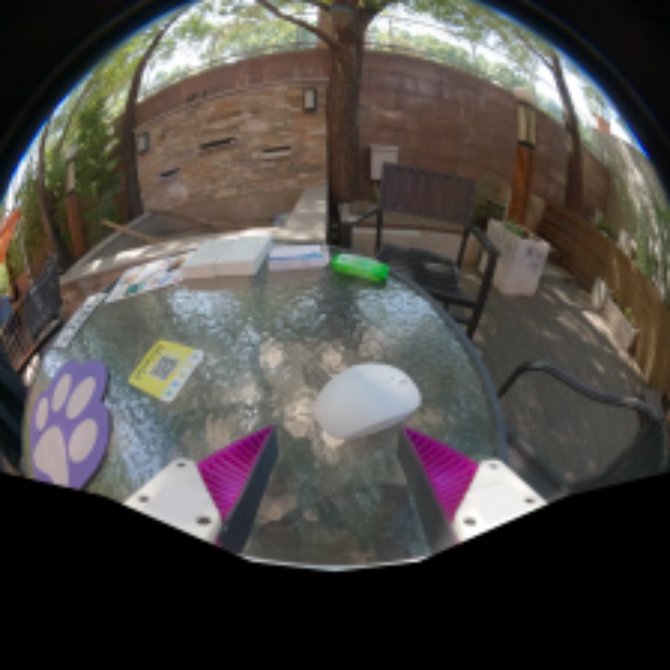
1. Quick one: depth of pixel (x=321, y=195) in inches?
82.5 in.
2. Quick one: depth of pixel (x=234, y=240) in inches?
19.1 in.
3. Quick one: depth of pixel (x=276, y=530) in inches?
5.9 in.
